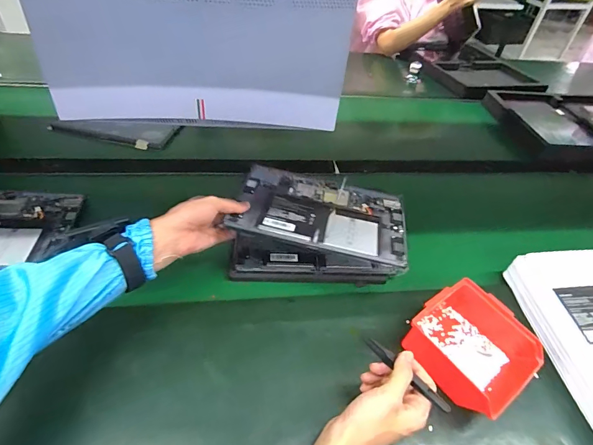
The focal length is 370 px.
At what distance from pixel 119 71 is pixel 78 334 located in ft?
1.297

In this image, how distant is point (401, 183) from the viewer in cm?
78.3

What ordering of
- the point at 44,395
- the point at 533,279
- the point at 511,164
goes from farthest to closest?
the point at 511,164 > the point at 533,279 > the point at 44,395

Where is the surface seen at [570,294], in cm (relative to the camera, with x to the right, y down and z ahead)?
(39.6, 10.5, 53.6)

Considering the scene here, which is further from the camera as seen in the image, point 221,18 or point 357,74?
point 357,74

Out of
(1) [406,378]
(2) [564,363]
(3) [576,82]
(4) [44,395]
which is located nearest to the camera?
(1) [406,378]

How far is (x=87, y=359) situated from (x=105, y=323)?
4.7cm

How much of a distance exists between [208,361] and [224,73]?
1.422 ft

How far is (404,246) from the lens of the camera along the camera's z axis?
52.5 cm

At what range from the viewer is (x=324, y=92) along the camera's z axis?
65.8 cm

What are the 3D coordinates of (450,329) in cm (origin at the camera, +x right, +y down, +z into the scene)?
(21.8, 15.2, 52.5)

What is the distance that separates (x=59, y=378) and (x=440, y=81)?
1.202m

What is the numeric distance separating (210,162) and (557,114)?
1.021 metres

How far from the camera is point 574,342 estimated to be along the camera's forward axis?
0.502m

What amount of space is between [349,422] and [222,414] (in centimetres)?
15.1

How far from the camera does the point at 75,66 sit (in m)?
0.591

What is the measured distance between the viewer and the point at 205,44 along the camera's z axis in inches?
22.14

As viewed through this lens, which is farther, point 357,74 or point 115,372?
point 357,74

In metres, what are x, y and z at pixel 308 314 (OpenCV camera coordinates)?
(0.017, 0.128, 0.516)

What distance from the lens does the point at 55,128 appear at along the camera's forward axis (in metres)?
0.814

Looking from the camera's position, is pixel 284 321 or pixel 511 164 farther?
pixel 511 164

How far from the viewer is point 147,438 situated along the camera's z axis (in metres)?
0.406

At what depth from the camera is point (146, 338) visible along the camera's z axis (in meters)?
0.475
